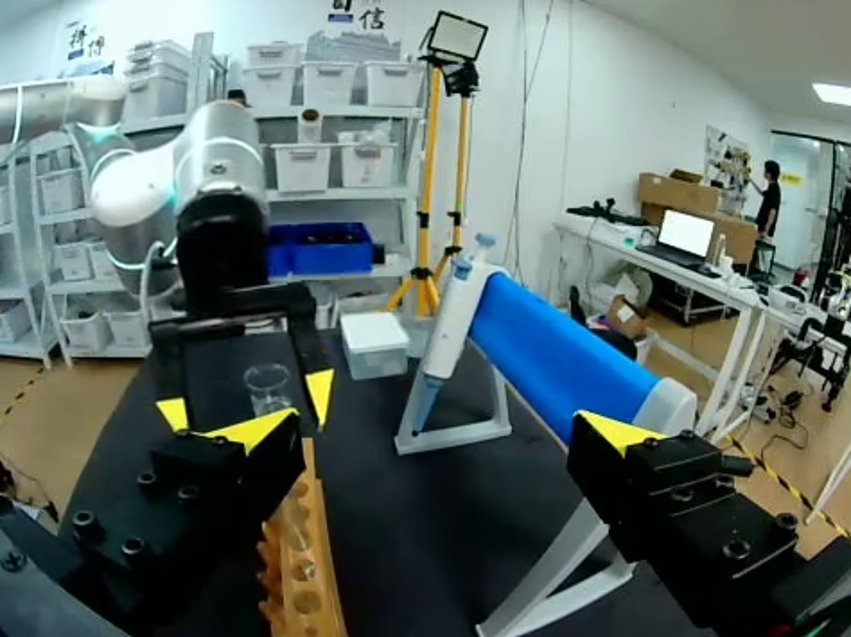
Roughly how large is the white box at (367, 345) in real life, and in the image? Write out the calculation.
Actual span ≈ 10.7 cm
Edge pixels: (345, 349), (407, 338)
Apparent span = √((407 - 345)² + (349 - 338)²) = 63 px
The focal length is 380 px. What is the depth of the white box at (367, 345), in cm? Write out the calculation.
Distance from the camera = focal length · actual span / apparent span = 380 · 10.7 / 63 = 64.5 cm
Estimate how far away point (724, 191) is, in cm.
339.1
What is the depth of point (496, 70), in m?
2.316
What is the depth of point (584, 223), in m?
2.264
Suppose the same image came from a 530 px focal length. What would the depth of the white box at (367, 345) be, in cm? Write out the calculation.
Distance from the camera = focal length · actual span / apparent span = 530 · 10.7 / 63 = 90.0 cm
